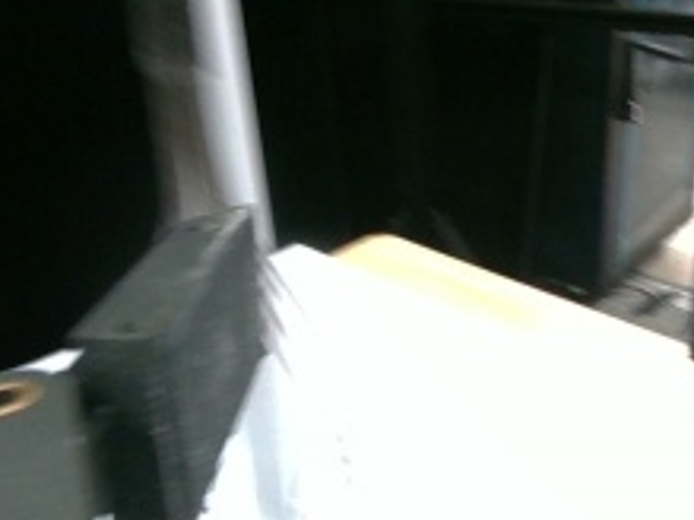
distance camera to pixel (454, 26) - 152.5 cm
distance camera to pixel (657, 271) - 185.8 cm
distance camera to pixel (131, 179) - 123.7 cm
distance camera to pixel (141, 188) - 125.5 cm
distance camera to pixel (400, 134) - 150.9 cm
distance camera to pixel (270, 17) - 132.1 cm
